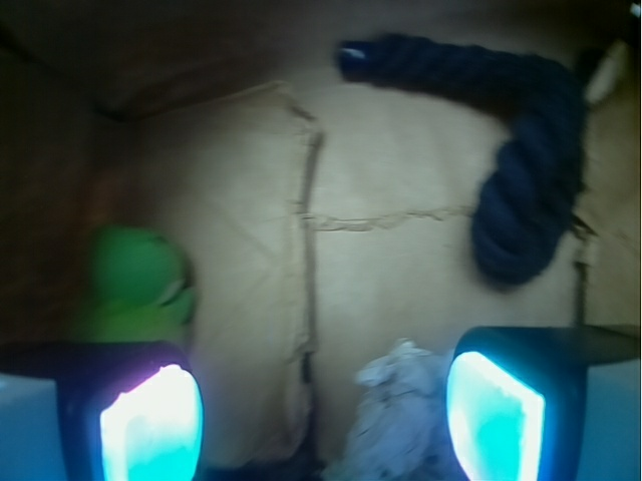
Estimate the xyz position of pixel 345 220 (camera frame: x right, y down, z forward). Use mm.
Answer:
(17, -10, 137)

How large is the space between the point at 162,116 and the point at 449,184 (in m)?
0.139

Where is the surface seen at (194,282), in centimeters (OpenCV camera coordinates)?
(-4.9, 1.6, 14.5)

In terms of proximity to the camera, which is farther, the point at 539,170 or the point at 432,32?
the point at 432,32

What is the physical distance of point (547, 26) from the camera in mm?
122

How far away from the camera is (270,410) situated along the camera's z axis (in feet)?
0.415

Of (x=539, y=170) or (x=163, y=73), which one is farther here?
(x=163, y=73)

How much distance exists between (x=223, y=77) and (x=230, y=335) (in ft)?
0.384

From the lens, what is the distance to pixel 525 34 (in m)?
0.124

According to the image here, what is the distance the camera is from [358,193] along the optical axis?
138mm

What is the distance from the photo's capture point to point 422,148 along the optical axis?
13.6 centimetres

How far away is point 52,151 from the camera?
0.130m

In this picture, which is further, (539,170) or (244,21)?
(244,21)

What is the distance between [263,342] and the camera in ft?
0.435

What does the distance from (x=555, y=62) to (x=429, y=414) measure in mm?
113

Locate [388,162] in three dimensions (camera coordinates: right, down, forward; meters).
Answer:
(0.035, -0.034, 0.138)

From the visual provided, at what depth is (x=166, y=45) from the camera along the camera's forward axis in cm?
13.7

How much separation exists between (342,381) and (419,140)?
10.2 cm

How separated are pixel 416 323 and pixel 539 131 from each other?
0.074 m

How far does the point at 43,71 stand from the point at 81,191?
5.1cm

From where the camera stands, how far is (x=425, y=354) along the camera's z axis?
0.106m
